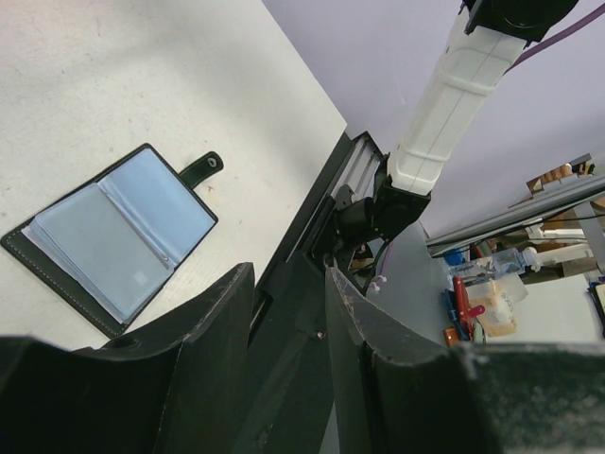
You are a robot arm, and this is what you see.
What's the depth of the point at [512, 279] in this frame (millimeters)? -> 869 millimeters.
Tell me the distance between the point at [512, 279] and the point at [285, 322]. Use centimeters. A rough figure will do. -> 69 centimeters.
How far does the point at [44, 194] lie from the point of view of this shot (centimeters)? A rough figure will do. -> 27 centimeters.
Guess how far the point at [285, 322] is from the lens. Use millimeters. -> 417 millimeters.
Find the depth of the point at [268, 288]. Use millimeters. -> 421 millimeters.
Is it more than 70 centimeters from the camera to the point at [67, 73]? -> No.
